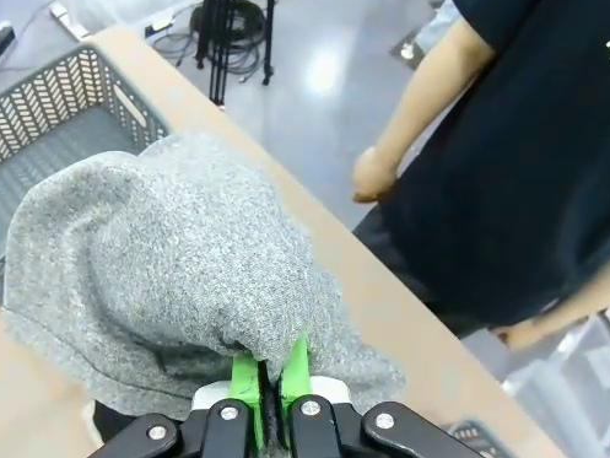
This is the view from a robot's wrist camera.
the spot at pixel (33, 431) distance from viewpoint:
0.420 m
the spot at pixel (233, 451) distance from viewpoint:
0.086 m
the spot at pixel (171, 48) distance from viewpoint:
1.828 m
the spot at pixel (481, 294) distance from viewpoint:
0.637 m
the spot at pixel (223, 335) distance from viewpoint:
0.122 m
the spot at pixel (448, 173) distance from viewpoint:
0.570 m
